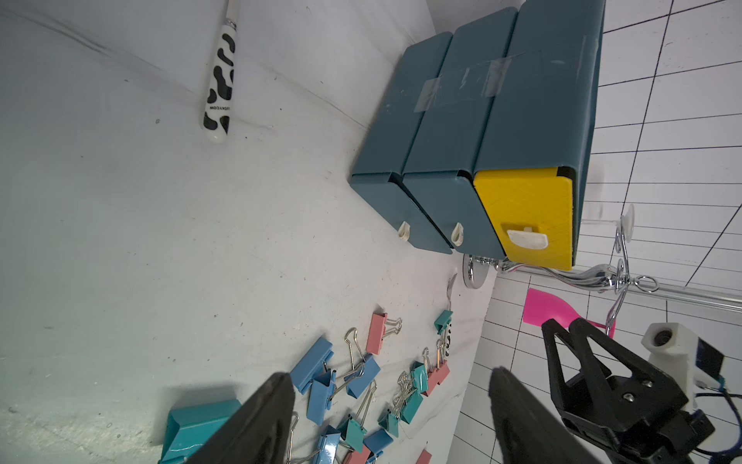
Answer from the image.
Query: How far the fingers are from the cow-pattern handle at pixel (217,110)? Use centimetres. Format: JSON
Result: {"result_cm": 20.5}
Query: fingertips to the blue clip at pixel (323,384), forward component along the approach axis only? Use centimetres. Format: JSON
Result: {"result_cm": 13.4}
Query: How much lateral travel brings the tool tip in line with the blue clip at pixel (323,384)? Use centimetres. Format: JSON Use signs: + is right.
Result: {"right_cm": -7.0}
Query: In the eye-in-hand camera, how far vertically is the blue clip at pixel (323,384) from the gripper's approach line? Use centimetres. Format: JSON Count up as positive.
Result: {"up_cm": -19.6}
